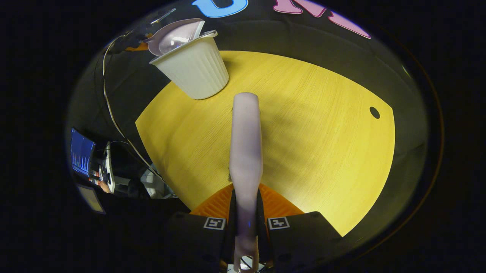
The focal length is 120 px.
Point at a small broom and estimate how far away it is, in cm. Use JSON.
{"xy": [246, 140], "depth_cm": 12.5}
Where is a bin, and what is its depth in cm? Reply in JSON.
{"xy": [195, 70], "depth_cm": 25.3}
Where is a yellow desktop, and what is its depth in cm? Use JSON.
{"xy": [303, 136], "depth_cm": 26.7}
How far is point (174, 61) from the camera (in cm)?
19.2
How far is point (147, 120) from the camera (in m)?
0.441
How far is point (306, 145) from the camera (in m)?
0.258
